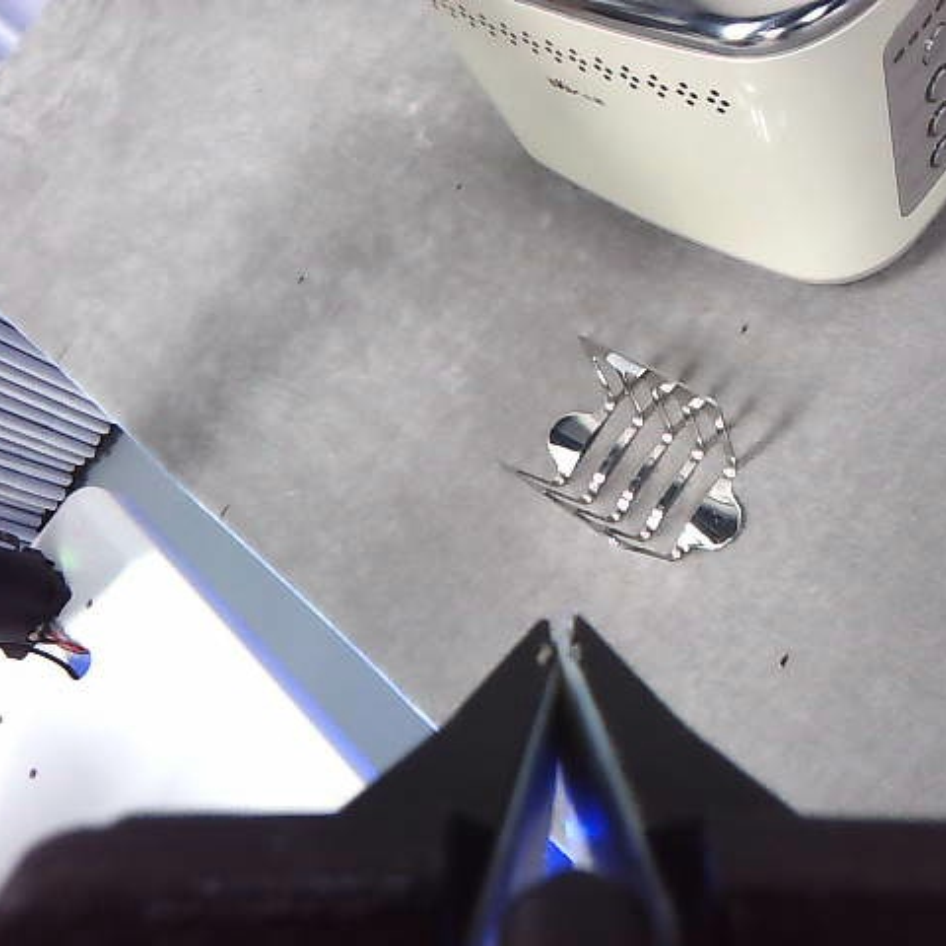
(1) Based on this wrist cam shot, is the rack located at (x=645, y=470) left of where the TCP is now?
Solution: No.
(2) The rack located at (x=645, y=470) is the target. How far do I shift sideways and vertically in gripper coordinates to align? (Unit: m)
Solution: 0.042 to the right / 0.089 down
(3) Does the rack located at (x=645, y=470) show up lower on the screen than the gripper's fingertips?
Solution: No.
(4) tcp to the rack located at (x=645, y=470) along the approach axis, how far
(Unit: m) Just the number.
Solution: 0.310
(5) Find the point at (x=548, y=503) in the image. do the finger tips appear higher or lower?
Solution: Lower.
